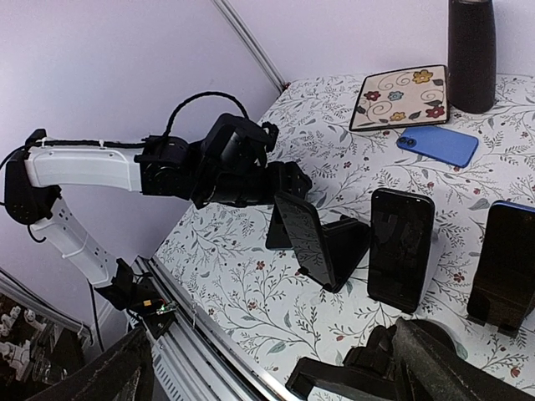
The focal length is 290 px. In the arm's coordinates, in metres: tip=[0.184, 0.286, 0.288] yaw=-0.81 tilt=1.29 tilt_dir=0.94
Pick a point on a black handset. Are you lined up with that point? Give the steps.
Black handset: at (402, 215)
Where the gripper would land if it went straight down: (334, 367)
Error right in the image ≈ 0.061 m
Error up in the image ≈ 0.147 m
Image right, in the arm's axes = (cos(yaw), sin(yaw)) = (cos(-0.81), sin(-0.81)) = (0.689, -0.724)
Image up, in the arm's axes = (-sin(yaw), cos(yaw)) = (0.724, 0.689)
Move = error right × image right + error up × image up = 0.061 × (0.689, -0.724) + 0.147 × (0.724, 0.689) = (0.148, 0.057) m
New position = tip + move = (0.184, 0.286) + (0.148, 0.057) = (0.332, 0.343) m
Length of the move = √(0.148² + 0.057²) = 0.159 m
Lined up (within 0.02 m)? 0.159 ≥ 0.02, so no
